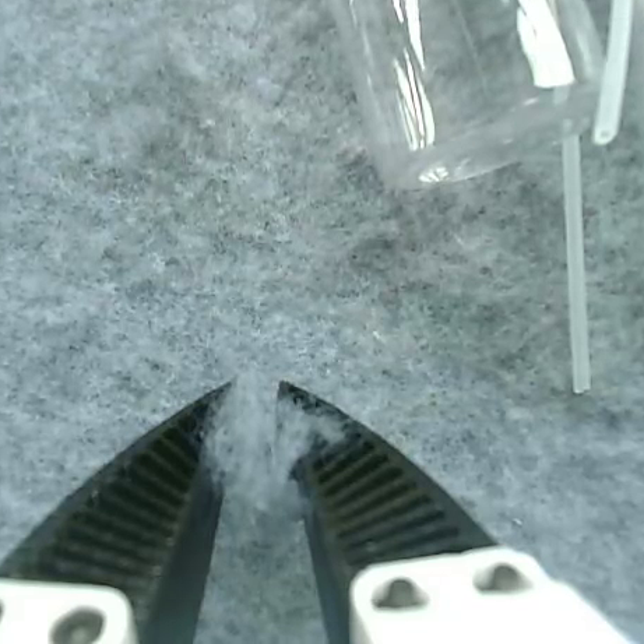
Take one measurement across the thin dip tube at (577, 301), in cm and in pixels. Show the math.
Real size ≈ 5.5 cm
Edges: (570, 136), (581, 393)
Size in the image = √((581 - 570)² + (393 - 136)²) = 257 px
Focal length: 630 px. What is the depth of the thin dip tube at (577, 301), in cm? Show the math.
Distance = focal length · real size / size in the image = 630 · 5.5 / 257 = 13.5 cm
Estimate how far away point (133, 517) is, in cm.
9.7
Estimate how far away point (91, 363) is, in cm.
13.8
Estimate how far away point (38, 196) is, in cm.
14.1
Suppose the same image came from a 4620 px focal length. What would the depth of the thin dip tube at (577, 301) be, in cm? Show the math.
Distance = focal length · real size / size in the image = 4620 · 5.5 / 257 = 98.9 cm
